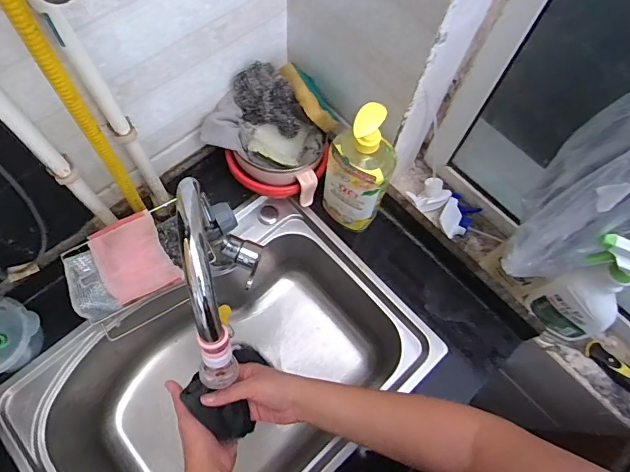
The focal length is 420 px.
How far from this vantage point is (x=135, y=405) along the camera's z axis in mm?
776

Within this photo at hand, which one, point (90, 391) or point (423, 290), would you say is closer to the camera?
point (90, 391)

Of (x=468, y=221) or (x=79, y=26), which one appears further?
(x=468, y=221)

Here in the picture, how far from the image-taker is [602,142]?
483 mm

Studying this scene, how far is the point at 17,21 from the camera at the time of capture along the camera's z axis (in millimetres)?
333

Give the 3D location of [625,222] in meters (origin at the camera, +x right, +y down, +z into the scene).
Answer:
(0.356, -0.016, 0.493)

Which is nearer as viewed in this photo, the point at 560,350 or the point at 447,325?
the point at 560,350

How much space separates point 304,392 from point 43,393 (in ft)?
1.42

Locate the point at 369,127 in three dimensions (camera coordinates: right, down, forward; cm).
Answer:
(6.7, -13.5, 52.8)

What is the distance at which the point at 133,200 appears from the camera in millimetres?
613

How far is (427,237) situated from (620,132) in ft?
1.04

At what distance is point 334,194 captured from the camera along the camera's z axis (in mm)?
681

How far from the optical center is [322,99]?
2.373ft

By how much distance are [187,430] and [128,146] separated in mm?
380

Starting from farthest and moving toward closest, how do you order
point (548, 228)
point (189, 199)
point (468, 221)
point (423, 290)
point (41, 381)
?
point (423, 290), point (468, 221), point (41, 381), point (548, 228), point (189, 199)

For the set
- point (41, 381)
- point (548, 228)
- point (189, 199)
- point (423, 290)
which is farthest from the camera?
point (423, 290)

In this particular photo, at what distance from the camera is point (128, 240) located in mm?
536

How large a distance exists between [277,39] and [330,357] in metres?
0.60

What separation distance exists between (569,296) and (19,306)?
31.89 inches

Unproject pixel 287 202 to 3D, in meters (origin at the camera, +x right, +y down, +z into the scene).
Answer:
(-0.049, -0.061, 0.763)

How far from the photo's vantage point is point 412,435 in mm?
437

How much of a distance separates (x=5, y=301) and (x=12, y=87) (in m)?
0.34

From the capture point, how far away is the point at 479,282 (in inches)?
27.35
